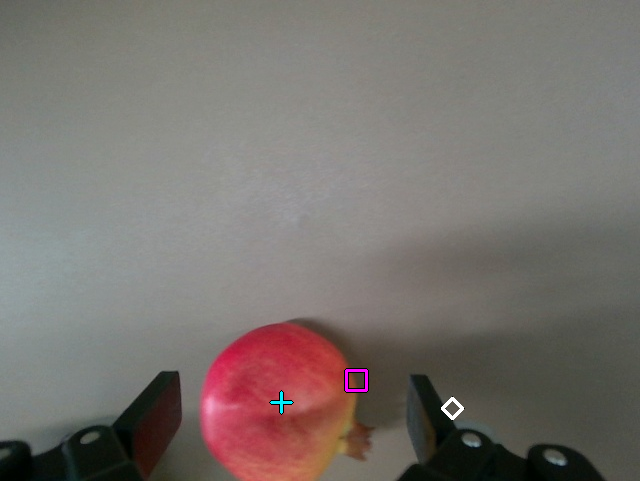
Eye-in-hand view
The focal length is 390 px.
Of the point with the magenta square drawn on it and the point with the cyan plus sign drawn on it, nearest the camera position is the point with the cyan plus sign drawn on it.
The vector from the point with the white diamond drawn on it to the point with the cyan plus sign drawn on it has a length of 10.5 centimeters.
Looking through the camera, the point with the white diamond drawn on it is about 21.8 centimeters away.
